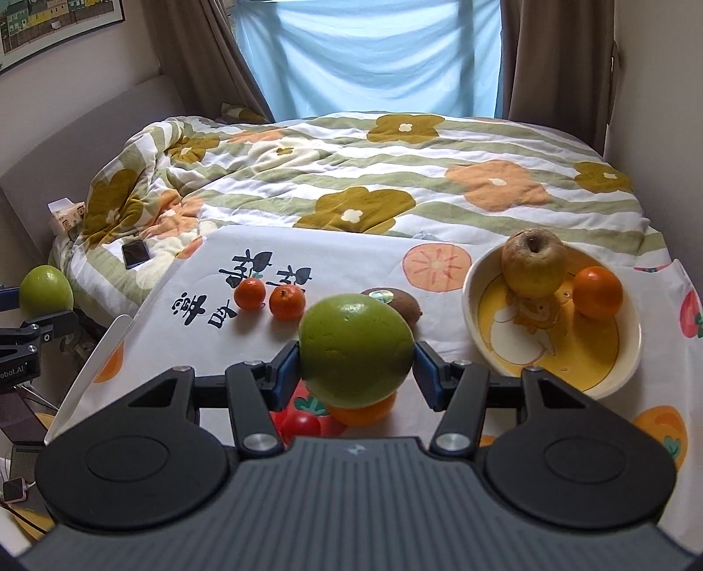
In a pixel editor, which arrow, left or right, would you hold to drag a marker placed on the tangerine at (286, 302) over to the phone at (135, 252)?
Left.
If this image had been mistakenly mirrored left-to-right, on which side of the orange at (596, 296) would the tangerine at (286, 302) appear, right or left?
Right.
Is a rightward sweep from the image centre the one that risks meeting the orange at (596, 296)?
Yes.
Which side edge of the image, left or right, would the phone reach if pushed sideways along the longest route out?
Right.
